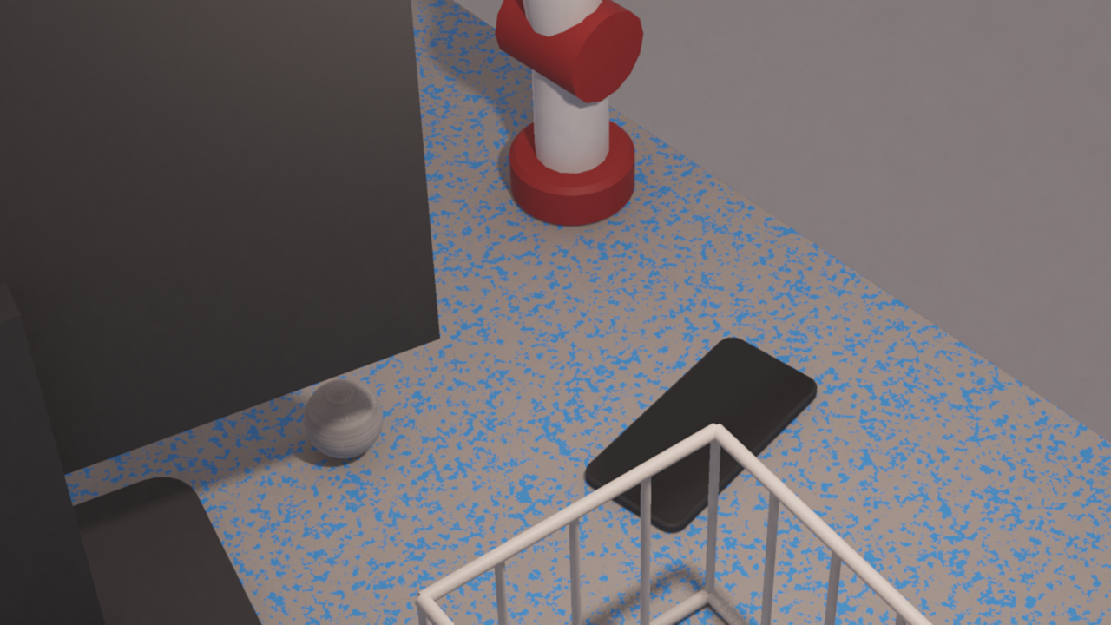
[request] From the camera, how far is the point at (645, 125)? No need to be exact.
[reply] It's roughly 2.7 m from the lens.
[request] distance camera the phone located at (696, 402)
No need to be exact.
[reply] Its depth is about 1.4 m.
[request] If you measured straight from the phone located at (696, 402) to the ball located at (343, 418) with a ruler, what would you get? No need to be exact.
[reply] Approximately 0.2 m.
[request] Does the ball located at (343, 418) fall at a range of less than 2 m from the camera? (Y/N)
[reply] Y
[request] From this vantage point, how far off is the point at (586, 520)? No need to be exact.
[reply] Roughly 1.3 m from the viewpoint.
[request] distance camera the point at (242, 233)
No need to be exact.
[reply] Estimated at 1.1 m.
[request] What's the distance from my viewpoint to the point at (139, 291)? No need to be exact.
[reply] I'd say 1.1 m.
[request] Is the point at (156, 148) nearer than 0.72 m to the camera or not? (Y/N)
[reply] N
